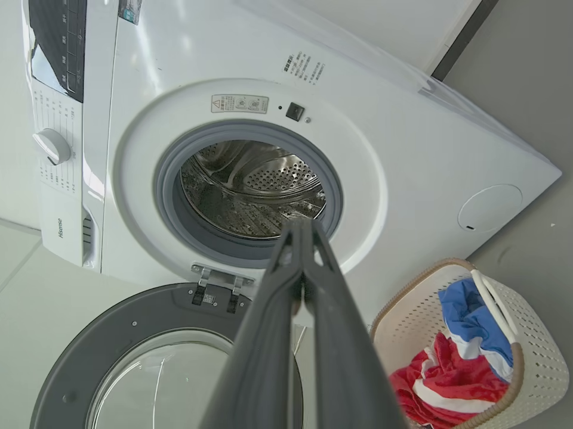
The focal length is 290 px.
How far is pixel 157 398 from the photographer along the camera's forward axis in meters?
0.534

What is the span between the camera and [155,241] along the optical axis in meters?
0.616

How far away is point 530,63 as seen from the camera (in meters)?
0.623

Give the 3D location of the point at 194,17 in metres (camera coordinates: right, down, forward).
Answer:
(-0.107, -0.230, 0.342)

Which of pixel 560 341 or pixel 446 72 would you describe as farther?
pixel 446 72

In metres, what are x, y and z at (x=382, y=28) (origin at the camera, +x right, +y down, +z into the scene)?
(0.281, -0.550, 0.846)

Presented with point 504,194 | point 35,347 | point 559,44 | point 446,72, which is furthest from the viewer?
point 35,347

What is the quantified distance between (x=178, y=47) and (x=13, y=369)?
1.464 meters

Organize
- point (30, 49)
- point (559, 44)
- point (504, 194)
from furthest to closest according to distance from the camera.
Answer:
1. point (559, 44)
2. point (504, 194)
3. point (30, 49)

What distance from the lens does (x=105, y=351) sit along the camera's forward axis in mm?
535

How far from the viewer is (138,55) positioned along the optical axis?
372 mm

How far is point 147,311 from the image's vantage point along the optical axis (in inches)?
22.92

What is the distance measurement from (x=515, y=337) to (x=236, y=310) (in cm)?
48.9

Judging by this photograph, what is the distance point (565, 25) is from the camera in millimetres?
561

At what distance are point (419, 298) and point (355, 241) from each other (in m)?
0.171

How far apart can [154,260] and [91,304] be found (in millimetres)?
1126

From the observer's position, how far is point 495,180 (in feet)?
1.558

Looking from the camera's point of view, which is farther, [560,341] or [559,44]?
[559,44]

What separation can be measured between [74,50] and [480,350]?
2.310 feet

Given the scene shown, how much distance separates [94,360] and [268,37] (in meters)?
0.595

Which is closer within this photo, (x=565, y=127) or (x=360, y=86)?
(x=360, y=86)

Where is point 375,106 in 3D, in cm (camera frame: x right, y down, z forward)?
(12.2, -14.9, 40.1)

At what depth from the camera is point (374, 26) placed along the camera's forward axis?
84.3 centimetres
